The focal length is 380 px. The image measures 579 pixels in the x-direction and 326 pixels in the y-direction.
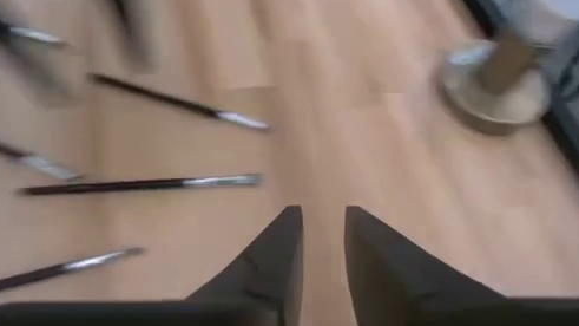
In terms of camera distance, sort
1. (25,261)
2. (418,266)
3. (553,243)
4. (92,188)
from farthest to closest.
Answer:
(553,243) → (92,188) → (25,261) → (418,266)

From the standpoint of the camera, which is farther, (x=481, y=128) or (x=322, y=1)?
(x=322, y=1)

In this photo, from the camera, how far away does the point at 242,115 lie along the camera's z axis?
11.71 inches

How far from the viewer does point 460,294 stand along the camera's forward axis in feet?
0.199

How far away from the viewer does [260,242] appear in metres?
0.079

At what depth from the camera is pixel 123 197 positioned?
25.0 centimetres

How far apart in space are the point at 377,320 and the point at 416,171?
24.1 cm

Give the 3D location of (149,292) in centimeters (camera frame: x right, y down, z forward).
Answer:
(-8.3, 7.6, 22.7)

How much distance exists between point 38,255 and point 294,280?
0.701ft

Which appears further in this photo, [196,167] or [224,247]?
[196,167]

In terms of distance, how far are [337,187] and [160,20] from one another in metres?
0.207

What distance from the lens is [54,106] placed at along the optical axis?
26.9 centimetres

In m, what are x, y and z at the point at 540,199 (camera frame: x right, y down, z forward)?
(0.212, 0.030, 0.319)

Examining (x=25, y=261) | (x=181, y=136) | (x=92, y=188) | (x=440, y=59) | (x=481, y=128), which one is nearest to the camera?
(x=25, y=261)

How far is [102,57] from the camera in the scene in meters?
0.297

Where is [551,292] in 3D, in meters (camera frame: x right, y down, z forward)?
(0.194, 0.096, 0.282)

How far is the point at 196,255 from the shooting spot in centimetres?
24.2

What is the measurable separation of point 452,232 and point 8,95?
336 mm

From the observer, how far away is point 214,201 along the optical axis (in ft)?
0.857

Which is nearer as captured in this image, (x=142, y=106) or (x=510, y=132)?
(x=142, y=106)

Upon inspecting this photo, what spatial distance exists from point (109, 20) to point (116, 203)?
0.164 meters

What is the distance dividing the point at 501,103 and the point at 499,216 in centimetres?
10.3

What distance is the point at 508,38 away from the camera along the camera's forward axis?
29.9cm
